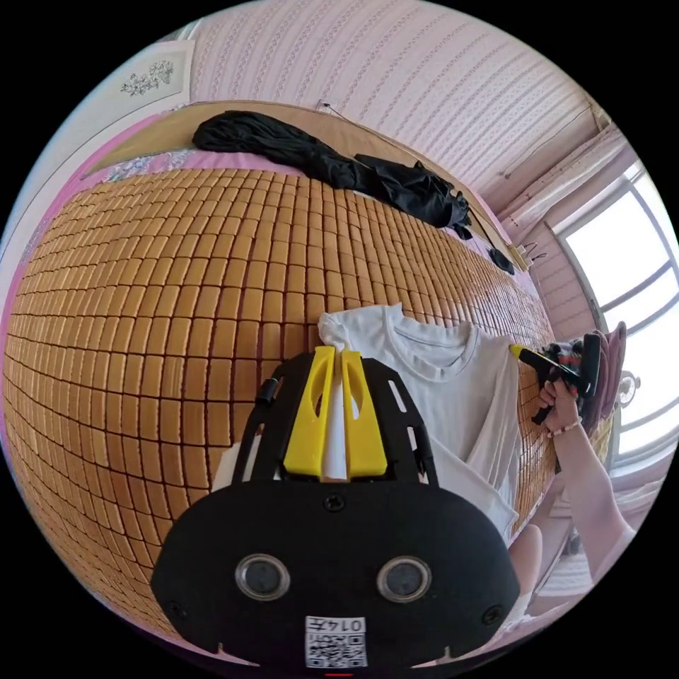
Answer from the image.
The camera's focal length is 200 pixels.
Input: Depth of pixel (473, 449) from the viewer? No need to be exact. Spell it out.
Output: Thirty centimetres
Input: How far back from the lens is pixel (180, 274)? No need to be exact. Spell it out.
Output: Twenty-one centimetres
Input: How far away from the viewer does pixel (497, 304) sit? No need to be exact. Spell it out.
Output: Fifty-five centimetres
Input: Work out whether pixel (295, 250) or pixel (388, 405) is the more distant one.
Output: Pixel (295, 250)
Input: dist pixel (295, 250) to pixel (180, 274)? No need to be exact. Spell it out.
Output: Seventeen centimetres
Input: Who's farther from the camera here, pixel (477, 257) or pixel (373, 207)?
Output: Pixel (477, 257)
